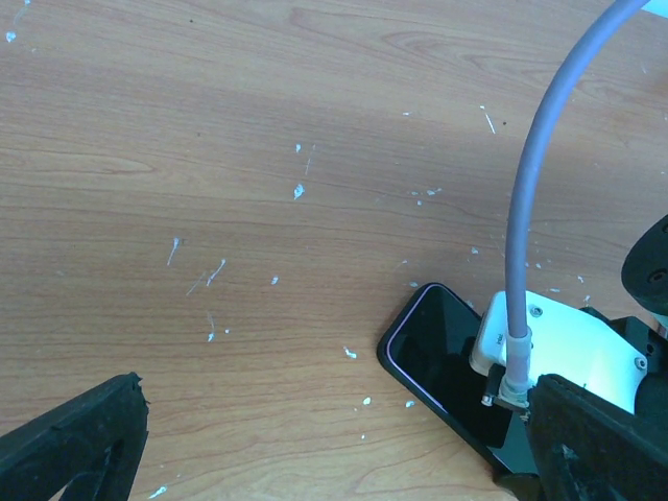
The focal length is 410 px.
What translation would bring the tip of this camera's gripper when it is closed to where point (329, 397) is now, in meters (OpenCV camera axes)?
(-0.002, 0.056, 0.159)

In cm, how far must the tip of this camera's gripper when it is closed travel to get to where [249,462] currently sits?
16.4

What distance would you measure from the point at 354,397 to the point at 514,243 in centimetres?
14.4

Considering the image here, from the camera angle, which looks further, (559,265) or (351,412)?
(559,265)

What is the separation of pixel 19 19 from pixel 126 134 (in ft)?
0.371

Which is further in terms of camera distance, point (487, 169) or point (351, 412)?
point (487, 169)

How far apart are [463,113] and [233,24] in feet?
0.730

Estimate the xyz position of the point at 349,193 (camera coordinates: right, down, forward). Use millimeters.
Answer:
(14, -45, 314)

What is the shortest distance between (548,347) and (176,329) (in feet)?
0.661

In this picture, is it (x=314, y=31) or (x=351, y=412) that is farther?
(x=314, y=31)

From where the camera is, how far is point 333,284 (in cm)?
28.3

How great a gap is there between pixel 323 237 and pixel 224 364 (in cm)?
10.9

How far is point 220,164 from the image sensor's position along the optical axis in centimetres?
28.9

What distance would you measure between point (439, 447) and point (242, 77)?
306 millimetres

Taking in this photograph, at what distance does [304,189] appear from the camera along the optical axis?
30.3cm

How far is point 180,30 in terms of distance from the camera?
1.053 ft

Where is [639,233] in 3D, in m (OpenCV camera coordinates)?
(0.311, -0.019, 0.406)

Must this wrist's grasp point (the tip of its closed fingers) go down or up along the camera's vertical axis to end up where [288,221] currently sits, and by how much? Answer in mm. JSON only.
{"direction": "up", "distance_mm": 56}

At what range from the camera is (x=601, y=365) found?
0.197 meters

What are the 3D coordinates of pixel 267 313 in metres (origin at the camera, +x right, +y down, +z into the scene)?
(-0.040, 0.040, 0.261)

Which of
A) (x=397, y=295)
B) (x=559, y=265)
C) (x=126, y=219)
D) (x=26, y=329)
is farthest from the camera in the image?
(x=559, y=265)

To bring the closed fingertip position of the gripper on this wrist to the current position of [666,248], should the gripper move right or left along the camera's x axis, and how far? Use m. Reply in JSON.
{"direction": "right", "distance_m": 0.120}

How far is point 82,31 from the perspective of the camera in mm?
294

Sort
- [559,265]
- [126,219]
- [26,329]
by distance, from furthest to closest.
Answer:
1. [559,265]
2. [126,219]
3. [26,329]

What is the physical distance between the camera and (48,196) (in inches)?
9.66

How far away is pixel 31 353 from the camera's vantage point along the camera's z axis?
214mm

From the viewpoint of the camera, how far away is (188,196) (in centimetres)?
27.3
